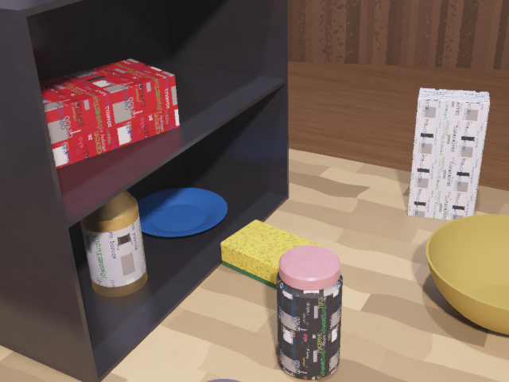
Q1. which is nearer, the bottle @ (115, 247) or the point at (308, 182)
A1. The bottle @ (115, 247) is closer.

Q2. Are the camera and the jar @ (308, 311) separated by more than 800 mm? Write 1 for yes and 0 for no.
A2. 0

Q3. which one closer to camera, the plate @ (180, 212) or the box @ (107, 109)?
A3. That's the box.

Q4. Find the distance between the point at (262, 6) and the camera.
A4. I'd say 870 mm.

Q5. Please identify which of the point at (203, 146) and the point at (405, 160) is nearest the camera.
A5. The point at (203, 146) is the nearer one.

